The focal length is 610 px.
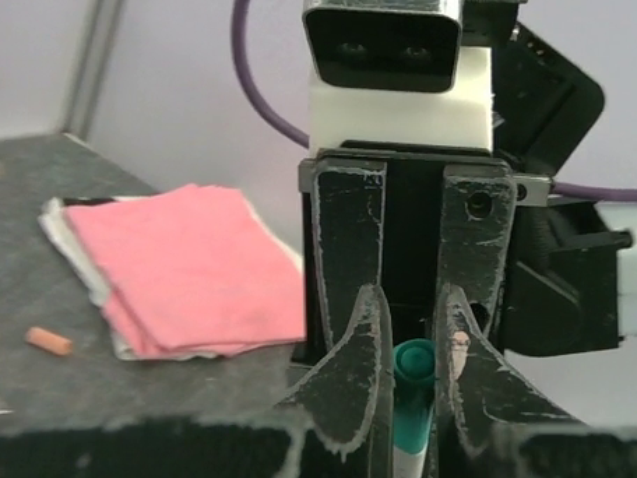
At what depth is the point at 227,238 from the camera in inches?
24.85

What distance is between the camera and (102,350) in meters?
0.504

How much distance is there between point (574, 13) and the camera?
0.561 m

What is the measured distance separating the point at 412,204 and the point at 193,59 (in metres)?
0.694

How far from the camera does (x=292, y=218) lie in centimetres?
77.5

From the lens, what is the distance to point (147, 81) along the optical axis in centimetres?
84.5

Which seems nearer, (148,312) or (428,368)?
(428,368)

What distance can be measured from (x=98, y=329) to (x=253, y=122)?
1.167 feet

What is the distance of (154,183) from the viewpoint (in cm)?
76.5

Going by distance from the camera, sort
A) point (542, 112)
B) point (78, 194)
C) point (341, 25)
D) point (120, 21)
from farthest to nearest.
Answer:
point (120, 21) → point (78, 194) → point (542, 112) → point (341, 25)

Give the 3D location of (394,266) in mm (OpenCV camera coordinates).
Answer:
(22, 8, 172)

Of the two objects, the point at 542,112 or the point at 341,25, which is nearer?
the point at 341,25

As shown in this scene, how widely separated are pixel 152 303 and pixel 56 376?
3.60 inches

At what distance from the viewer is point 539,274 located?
9.66 inches

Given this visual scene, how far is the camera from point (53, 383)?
1.520ft

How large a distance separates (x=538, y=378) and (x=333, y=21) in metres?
0.636

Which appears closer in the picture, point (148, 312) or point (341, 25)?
point (341, 25)

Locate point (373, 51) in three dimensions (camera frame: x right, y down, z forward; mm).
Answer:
(16, -53, 169)

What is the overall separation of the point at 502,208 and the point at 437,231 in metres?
0.019

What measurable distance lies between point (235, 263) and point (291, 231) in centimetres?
15.5

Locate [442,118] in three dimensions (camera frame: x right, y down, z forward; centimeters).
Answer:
(3.8, -3.7, 18.0)

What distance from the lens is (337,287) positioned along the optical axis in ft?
0.590

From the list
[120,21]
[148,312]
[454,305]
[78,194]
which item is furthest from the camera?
[120,21]
